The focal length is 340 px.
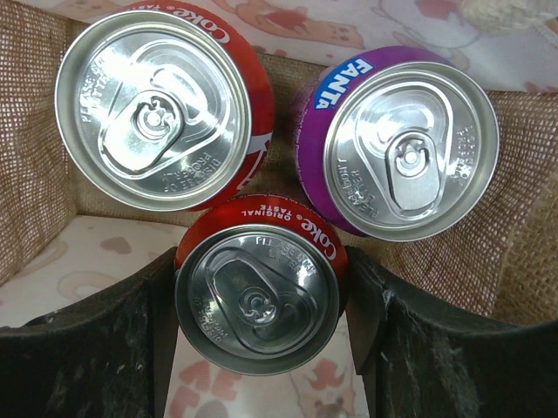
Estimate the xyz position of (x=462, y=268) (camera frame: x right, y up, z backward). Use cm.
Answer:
(7.1, -2.3, -13.3)

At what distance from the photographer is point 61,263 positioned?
0.539 feet

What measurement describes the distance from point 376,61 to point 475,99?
3.2 centimetres

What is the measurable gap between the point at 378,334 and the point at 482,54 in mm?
90

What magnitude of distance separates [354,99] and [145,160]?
2.46 inches

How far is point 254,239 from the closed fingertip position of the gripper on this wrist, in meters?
0.047

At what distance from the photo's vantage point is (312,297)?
0.107m

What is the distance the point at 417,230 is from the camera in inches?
4.44

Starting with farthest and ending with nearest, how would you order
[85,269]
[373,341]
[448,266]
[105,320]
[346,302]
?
1. [85,269]
2. [448,266]
3. [346,302]
4. [373,341]
5. [105,320]

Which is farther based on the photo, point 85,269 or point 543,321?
point 85,269

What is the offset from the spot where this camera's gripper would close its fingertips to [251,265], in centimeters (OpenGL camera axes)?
(-0.2, 0.2, 4.5)

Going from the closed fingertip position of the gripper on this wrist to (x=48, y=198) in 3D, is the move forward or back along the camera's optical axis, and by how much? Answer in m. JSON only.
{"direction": "forward", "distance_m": 0.028}

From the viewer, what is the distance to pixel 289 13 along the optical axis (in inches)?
5.48

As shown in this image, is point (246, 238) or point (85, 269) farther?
point (85, 269)

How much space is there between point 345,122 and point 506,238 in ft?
0.215

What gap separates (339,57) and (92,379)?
17.0 cm

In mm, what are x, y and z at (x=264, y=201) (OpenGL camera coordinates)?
(-5, 3, -111)

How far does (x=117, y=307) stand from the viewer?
3.21 inches

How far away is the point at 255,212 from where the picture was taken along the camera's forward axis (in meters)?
0.107

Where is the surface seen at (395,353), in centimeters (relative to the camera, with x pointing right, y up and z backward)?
(2.7, -3.4, -8.1)

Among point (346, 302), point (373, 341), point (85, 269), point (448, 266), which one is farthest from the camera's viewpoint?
point (85, 269)

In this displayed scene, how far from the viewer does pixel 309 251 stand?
0.346 ft

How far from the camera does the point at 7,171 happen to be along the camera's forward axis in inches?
5.74

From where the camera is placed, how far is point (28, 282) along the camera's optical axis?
148mm

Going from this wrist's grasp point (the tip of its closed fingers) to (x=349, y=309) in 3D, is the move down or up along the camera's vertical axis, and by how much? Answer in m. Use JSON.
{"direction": "down", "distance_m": 0.018}

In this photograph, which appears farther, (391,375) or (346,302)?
(346,302)
